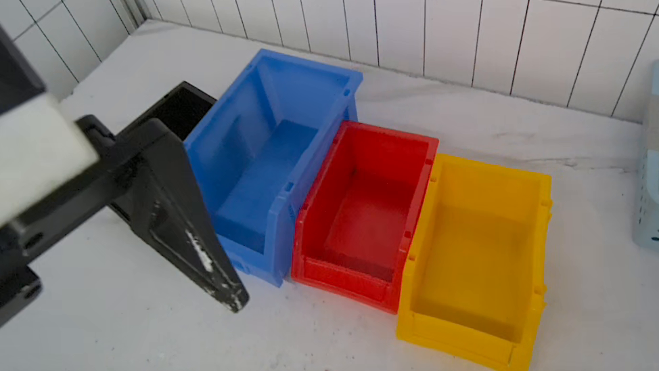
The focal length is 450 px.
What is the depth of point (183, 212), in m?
0.188
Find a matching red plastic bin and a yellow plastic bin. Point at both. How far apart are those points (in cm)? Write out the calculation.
Matching red plastic bin: pixel (358, 219), depth ~ 55.6 cm
Yellow plastic bin: pixel (471, 307), depth ~ 47.5 cm
Offset across the image ~ 13.8 cm
Depth offset = 55.6 - 47.5 = 8.1 cm
Straight-line distance = sqrt(offset across the image**2 + depth offset**2) = sqrt(13.8**2 + 8.1**2) = 16.0 cm
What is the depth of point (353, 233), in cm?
54.5
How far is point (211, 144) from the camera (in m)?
0.549
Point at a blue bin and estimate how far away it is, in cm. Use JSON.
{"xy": [259, 143], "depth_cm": 63.6}
